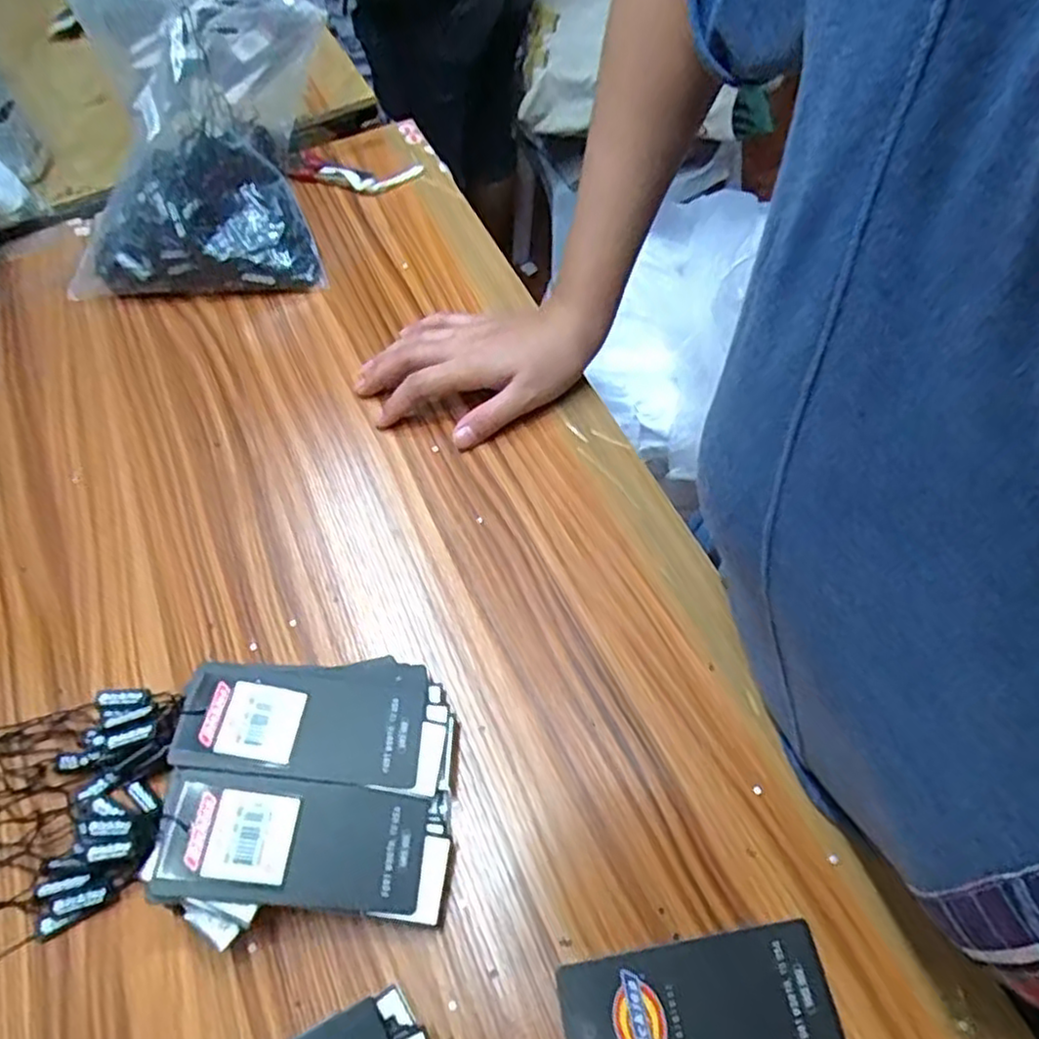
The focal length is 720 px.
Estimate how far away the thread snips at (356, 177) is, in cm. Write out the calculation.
Endpoints: (289, 163), (422, 175)
Real span ≈ 11.2 cm
Apparent span = √((422 - 289)² + (175 - 163)²) = 134 px
Distance from the camera = focal length · real span / apparent span = 720 · 11.2 / 134 = 60.2 cm
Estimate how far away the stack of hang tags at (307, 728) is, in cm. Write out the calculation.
Endpoints: (183, 702), (446, 732)
Real span ≈ 12.8 cm
Apparent span = √((446 - 183)² + (732 - 702)²) = 265 px
Distance from the camera = focal length · real span / apparent span = 720 · 12.8 / 265 = 34.8 cm
